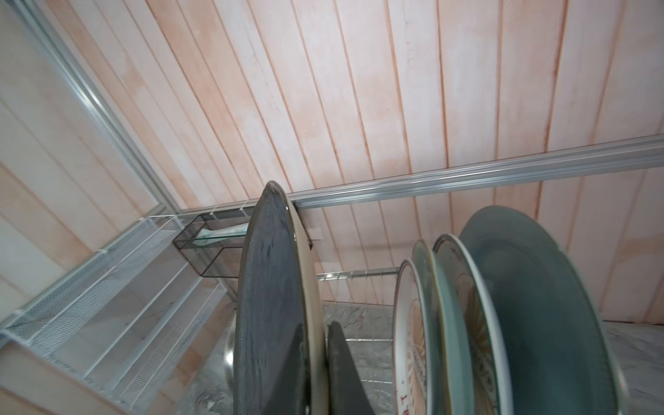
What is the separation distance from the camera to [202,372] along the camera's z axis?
0.709 metres

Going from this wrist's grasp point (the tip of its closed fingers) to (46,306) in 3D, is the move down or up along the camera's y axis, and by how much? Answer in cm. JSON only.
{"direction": "down", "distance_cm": 14.1}

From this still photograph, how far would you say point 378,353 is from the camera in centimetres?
58.2

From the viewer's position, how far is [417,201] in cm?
50.0

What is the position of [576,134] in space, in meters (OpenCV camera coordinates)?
(0.399, -0.098, 0.354)

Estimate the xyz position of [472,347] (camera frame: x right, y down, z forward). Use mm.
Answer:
(108, 93, 159)

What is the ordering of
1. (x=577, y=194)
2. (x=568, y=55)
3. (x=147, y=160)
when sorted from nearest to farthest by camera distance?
(x=568, y=55) < (x=577, y=194) < (x=147, y=160)

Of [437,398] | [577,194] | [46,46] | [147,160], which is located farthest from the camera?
[147,160]

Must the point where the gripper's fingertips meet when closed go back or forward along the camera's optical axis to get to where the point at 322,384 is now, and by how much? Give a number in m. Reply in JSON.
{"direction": "back", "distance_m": 0.027}

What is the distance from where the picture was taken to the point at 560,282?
14.3cm

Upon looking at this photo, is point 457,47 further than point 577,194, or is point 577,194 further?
point 577,194

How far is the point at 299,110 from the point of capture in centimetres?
48.0

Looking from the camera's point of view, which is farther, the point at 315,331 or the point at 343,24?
the point at 343,24

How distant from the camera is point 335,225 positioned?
60.8 centimetres

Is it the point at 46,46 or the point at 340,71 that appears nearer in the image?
the point at 340,71

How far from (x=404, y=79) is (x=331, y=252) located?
0.439m

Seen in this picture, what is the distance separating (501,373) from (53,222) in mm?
793

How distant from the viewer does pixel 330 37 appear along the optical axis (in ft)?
1.293

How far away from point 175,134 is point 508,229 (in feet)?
2.338

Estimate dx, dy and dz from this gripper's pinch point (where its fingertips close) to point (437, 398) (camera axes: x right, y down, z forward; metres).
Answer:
(0.082, 0.071, 0.060)

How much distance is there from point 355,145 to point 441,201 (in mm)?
210

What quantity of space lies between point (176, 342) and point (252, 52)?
0.697 meters

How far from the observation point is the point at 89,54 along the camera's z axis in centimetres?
56.8

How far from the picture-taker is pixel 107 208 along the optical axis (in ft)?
1.988

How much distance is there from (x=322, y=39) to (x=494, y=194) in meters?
0.416

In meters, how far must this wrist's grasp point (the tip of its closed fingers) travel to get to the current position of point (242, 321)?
0.088

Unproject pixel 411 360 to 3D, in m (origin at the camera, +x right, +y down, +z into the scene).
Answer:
(0.112, 0.173, 0.273)
